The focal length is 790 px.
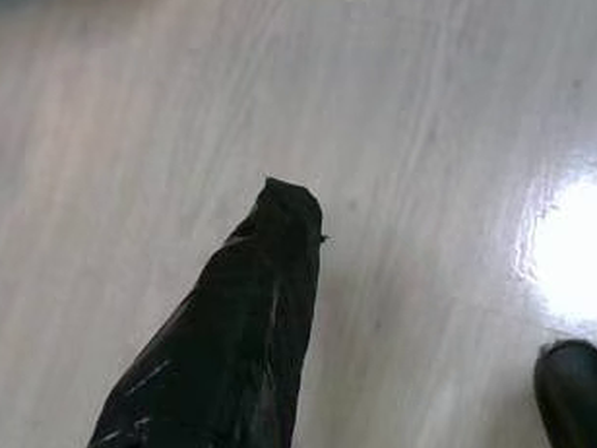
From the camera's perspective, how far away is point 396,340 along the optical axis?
2.088 feet

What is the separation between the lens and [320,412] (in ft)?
2.113

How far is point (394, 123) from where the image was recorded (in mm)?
646

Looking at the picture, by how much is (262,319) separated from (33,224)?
0.684m

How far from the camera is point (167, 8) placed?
708mm

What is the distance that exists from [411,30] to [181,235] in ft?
0.851

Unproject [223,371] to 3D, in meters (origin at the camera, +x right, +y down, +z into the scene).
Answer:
(-0.006, 0.013, 0.072)

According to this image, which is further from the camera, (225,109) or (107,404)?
(225,109)

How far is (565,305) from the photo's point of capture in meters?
0.602

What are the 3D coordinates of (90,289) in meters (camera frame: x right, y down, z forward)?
(-0.173, 0.054, 0.699)

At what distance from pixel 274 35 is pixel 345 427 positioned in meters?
0.329

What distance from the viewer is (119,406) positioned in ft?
0.247

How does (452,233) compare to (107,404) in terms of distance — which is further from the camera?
(452,233)

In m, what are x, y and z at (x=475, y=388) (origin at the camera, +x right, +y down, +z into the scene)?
(0.139, 0.129, 0.619)

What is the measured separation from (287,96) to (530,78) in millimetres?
204

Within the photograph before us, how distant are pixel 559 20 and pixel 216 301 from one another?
60.0 centimetres

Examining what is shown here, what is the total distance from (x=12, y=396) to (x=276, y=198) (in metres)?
0.663

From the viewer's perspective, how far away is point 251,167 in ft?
2.202

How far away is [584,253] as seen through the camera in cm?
60.0

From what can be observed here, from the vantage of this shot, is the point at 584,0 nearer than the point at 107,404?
No

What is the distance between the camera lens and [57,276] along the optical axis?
710 mm
